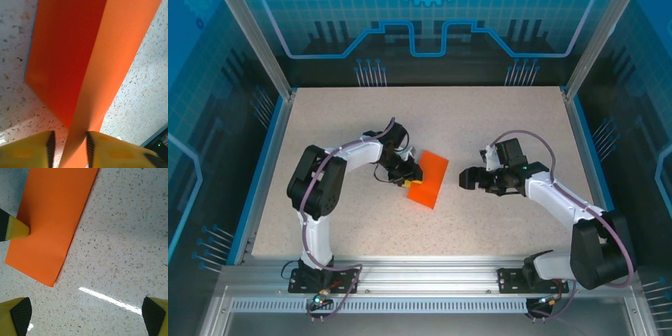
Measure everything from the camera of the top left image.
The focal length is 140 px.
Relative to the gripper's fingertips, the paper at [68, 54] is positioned 0.1 cm to the left, 5.7 cm up and 0.6 cm back.
